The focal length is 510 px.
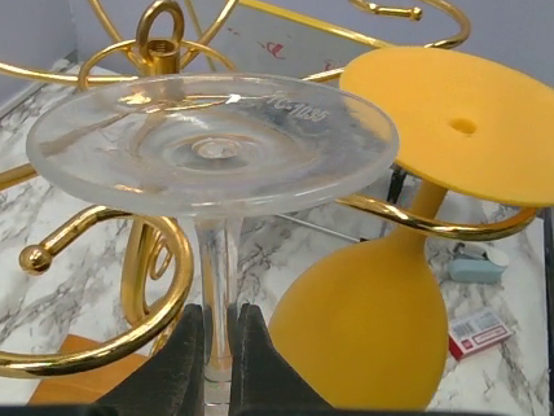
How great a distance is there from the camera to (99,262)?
51.3 cm

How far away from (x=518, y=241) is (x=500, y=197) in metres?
0.595

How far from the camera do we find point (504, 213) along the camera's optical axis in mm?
690

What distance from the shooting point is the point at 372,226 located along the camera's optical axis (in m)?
0.624

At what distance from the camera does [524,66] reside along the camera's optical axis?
63.2 cm

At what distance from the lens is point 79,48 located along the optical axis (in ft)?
2.692

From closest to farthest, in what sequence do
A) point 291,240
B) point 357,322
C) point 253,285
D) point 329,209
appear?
point 357,322 < point 253,285 < point 291,240 < point 329,209

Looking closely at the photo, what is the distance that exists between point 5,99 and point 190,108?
66.2 cm

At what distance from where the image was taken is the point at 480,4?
604mm

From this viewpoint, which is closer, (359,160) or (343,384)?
(359,160)

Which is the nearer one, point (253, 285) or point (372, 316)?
point (372, 316)

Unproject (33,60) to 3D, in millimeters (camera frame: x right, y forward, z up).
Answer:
(-352, 730, 212)

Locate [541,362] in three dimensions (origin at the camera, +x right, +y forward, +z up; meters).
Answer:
(0.273, 0.522, -0.159)

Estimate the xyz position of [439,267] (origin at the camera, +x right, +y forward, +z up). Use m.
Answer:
(0.188, 0.595, -0.070)

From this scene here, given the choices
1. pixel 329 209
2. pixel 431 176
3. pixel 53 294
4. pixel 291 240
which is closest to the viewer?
pixel 431 176

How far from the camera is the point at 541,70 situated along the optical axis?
2.063 ft

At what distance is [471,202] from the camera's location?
0.692m

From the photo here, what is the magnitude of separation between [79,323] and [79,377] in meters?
0.072

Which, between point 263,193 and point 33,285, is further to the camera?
point 33,285

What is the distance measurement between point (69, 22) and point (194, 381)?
823mm

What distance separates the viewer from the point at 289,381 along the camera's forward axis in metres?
0.088

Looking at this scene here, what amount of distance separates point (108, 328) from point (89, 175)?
0.404 meters

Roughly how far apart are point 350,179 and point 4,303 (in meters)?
0.459
